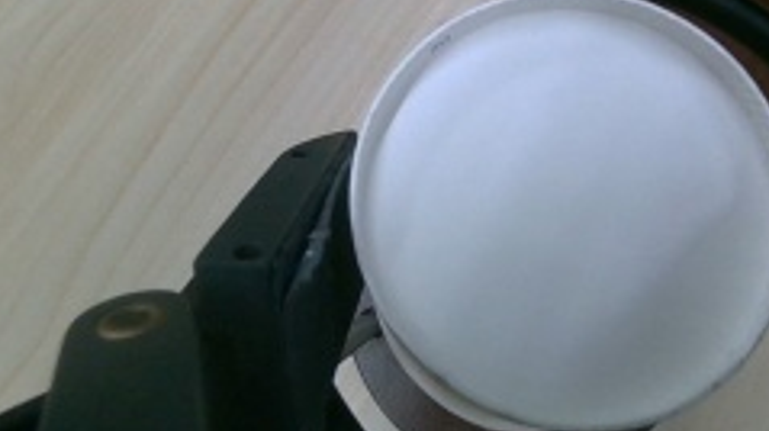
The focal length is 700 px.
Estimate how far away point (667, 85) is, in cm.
8.3
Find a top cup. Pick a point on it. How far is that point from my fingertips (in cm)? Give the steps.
Where the fingertips would meet: at (549, 181), depth ≈ 11.4 cm
Top cup: at (564, 149), depth ≈ 8.1 cm
Forward = object depth - fingertip depth = 8.1 - 11.4 = -3.3 cm
Right of the fingertips ≈ -0.1 cm
Down from the fingertips ≈ -0.6 cm
Total distance = √(forward² + right² + down²) = √((-3.3)² + (-0.1)² + (-0.6)²) = 3.4 cm
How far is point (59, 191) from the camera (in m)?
0.22
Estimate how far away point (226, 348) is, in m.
0.07
